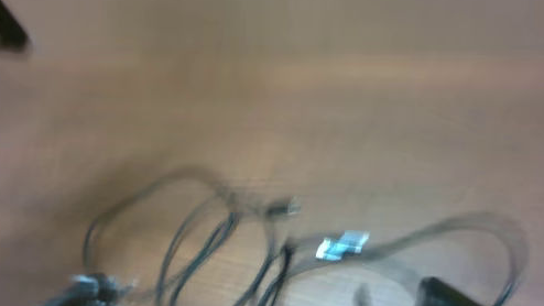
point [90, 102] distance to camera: 645 mm
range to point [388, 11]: 551 mm
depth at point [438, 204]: 414 mm
